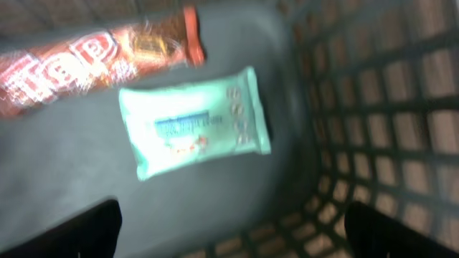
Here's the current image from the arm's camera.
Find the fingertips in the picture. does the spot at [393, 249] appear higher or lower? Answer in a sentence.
In the picture, the spot at [393, 249] appears lower than the fingertips.
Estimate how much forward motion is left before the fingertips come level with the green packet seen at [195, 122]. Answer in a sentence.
Moving straight along its axis, the tool tip reaches the level of the green packet seen at [195, 122] after 12.6 cm.
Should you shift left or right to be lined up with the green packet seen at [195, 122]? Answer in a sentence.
With the gripper as reference, the green packet seen at [195, 122] sits to the left.
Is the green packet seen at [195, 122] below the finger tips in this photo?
No.
